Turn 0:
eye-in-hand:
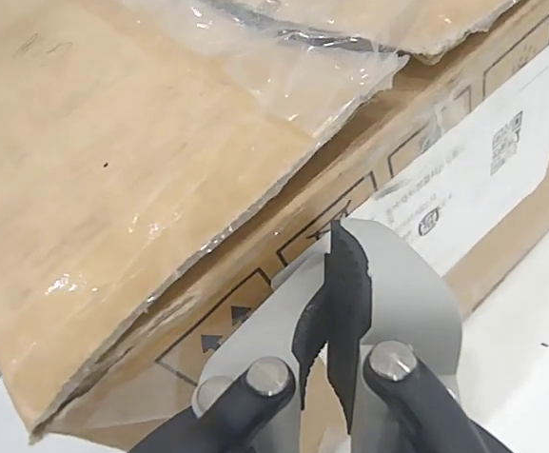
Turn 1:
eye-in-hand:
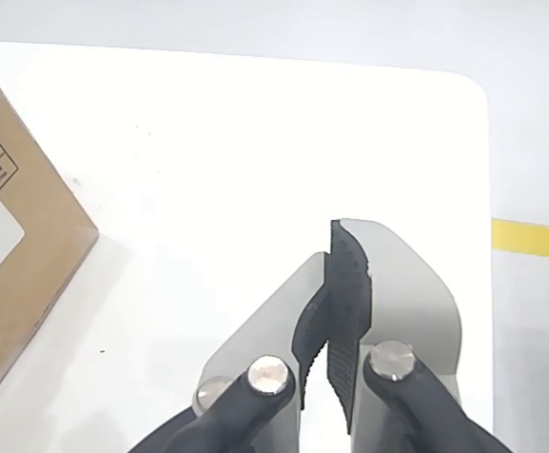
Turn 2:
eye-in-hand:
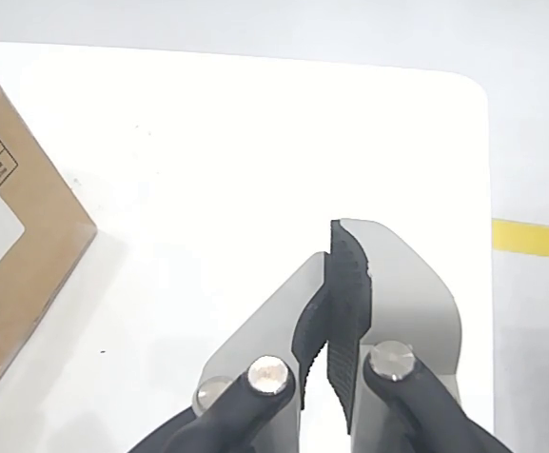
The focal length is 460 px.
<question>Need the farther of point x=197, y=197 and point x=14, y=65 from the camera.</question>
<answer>Point x=14, y=65.</answer>
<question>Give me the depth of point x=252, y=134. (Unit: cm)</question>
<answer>50.2 cm.</answer>
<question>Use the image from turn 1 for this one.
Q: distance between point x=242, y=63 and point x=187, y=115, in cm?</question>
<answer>10.6 cm.</answer>
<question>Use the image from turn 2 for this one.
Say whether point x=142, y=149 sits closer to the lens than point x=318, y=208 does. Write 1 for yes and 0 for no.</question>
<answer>0</answer>
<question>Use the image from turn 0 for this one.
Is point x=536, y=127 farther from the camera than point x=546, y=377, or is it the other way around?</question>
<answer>Point x=546, y=377.</answer>
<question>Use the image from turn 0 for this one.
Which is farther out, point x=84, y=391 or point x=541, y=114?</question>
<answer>Point x=541, y=114.</answer>
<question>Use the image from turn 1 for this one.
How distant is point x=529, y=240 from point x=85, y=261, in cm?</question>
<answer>105.1 cm.</answer>
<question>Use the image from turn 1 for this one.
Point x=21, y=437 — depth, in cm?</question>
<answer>33.1 cm.</answer>
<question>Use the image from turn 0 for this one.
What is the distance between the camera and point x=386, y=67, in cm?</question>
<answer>11.0 cm.</answer>
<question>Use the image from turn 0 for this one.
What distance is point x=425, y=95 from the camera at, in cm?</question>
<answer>11.1 cm.</answer>
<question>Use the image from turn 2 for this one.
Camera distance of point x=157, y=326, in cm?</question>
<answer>37.2 cm.</answer>
